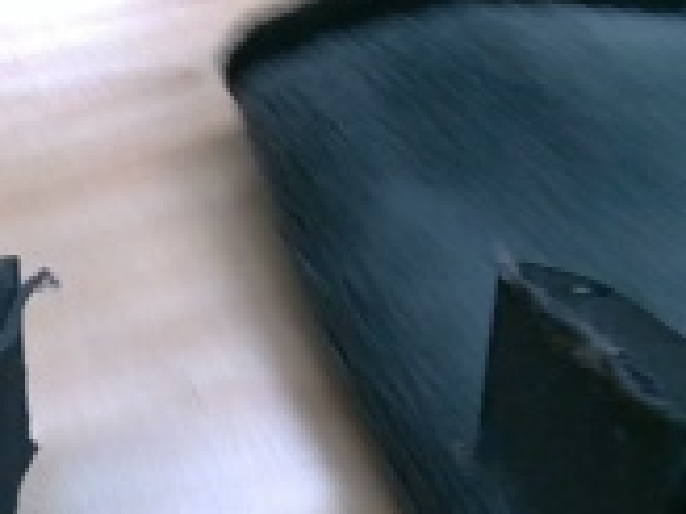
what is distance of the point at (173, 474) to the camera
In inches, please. Roughly 5.0 inches.
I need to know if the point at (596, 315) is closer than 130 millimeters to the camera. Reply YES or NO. YES.
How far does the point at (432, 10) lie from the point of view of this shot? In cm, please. Roughly 16.5 centimeters.
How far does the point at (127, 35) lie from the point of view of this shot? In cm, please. Roughly 17.1 centimeters.
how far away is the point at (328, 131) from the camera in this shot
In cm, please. Roughly 15.1 centimeters.
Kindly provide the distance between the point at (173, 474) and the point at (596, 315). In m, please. Roughly 0.064 meters.
